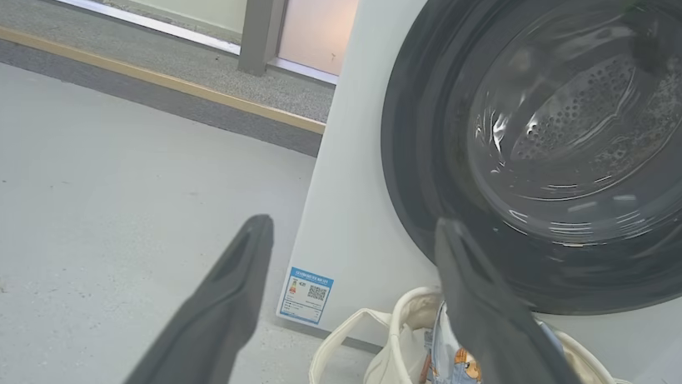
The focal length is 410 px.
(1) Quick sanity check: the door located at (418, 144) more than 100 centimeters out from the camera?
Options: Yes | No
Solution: No
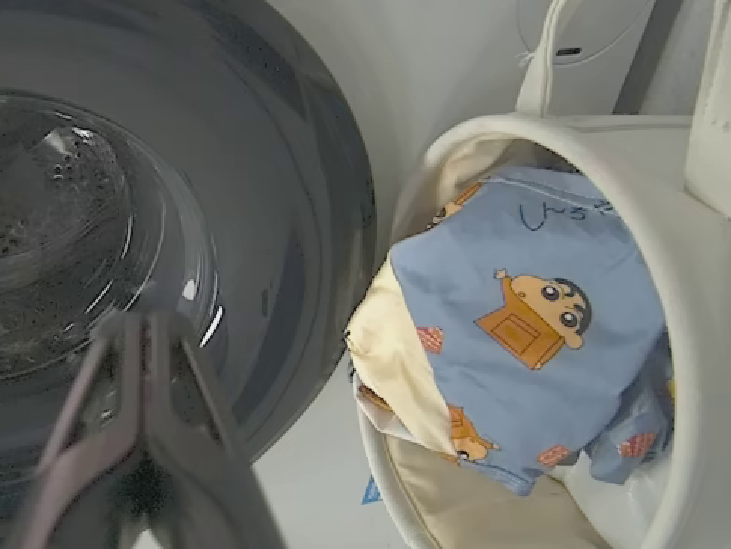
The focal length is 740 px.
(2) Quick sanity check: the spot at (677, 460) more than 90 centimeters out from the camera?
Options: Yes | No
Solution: No
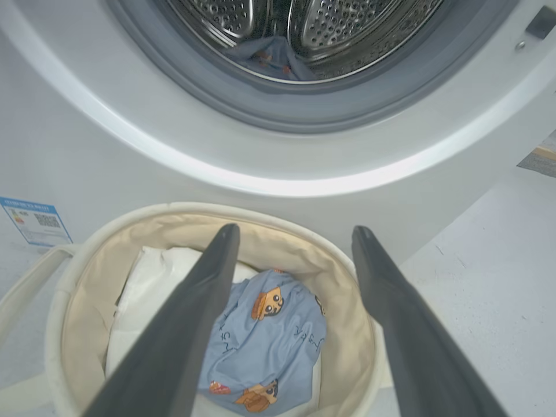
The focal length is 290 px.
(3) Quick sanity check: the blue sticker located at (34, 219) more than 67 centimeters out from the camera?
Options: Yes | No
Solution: No
